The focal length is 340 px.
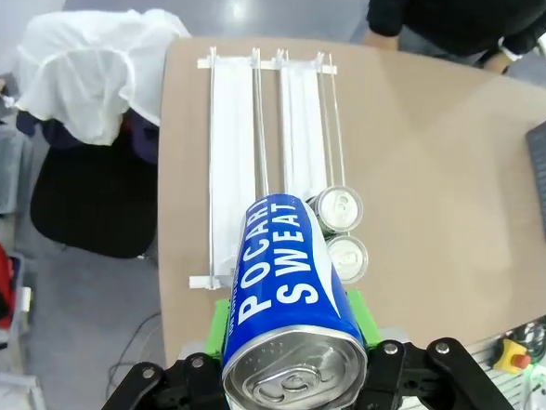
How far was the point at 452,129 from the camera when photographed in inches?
23.43

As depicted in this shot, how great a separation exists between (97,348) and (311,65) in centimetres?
133.6

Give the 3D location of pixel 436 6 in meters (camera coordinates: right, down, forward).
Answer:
(0.341, -0.417, 0.562)

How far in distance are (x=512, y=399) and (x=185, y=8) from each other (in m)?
2.035

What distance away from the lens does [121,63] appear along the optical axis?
723 millimetres

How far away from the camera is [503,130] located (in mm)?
621

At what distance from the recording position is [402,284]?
0.524 m

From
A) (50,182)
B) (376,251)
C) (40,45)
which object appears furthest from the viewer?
(50,182)

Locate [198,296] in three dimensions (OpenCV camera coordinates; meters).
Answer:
(-0.110, 0.133, 0.475)

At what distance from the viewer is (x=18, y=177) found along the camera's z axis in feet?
3.806

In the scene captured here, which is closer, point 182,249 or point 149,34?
point 182,249

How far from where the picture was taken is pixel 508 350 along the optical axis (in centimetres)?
62.3

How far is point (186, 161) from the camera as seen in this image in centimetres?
50.7

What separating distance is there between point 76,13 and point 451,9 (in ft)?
2.990

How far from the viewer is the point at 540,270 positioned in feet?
1.898

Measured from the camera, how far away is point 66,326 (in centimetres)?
120.0

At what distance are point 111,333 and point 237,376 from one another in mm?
1393

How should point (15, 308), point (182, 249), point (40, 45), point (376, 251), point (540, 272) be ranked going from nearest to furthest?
point (182, 249) → point (376, 251) → point (540, 272) → point (40, 45) → point (15, 308)

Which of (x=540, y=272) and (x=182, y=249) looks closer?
(x=182, y=249)

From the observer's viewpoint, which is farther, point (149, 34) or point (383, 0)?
point (149, 34)

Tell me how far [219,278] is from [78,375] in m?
1.206

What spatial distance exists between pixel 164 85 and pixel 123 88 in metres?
0.304

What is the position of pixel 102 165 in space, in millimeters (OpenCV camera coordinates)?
(-537, -127, 969)
